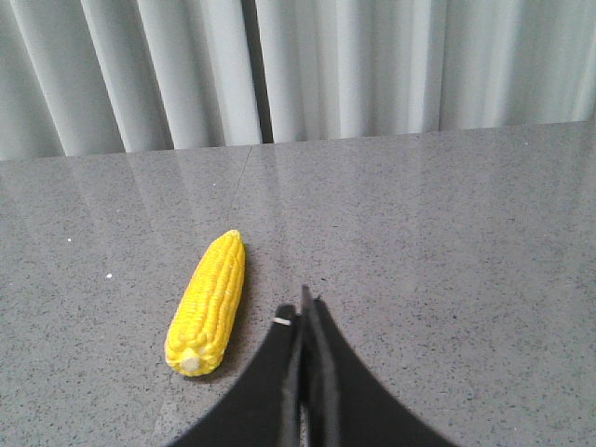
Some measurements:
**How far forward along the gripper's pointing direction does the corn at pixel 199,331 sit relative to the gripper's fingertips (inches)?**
Approx. 7.8 in.

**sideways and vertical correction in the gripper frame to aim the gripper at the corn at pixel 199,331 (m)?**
0.077 m to the left, 0.136 m down.

